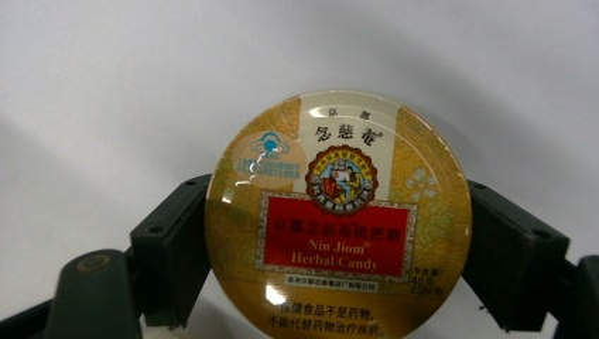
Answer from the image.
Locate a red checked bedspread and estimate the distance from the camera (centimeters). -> Not found
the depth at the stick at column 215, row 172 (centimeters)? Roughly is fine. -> Stick not visible
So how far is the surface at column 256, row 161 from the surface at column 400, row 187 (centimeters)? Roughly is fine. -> 4 centimeters
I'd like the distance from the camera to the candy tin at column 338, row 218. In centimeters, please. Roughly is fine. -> 8 centimeters
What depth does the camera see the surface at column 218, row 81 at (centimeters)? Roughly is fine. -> 11 centimeters
